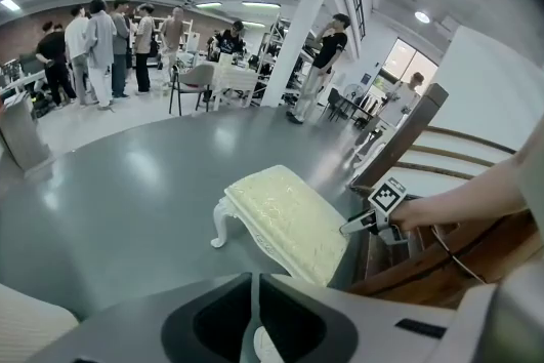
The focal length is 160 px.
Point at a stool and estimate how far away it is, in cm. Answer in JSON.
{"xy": [285, 214], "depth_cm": 40.2}
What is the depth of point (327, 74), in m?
1.809
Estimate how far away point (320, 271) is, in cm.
32.8
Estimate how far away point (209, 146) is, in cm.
118.8
